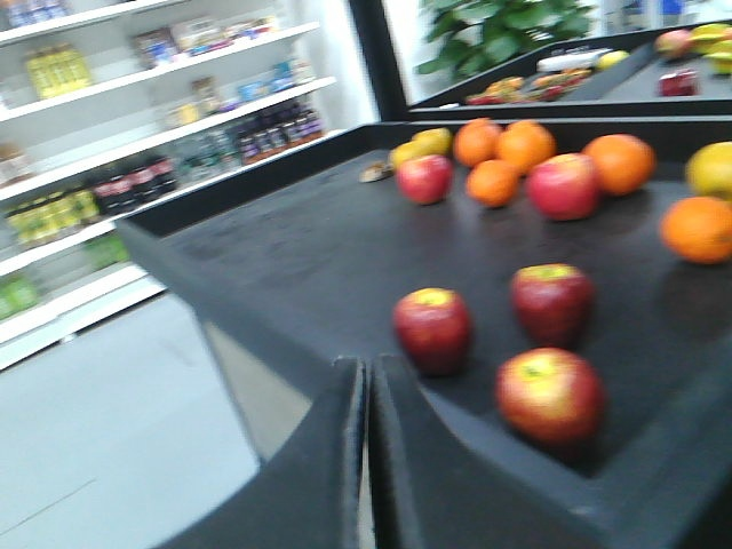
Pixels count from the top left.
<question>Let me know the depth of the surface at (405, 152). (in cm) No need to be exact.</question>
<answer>120 cm</answer>
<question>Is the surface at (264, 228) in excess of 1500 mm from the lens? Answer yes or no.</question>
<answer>No</answer>
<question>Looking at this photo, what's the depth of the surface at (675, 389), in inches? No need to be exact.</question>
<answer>19 in</answer>
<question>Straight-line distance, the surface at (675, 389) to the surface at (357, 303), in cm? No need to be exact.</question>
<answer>39 cm</answer>
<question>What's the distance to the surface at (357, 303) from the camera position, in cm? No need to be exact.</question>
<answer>76 cm</answer>
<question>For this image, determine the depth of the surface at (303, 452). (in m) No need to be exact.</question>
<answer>0.08 m</answer>
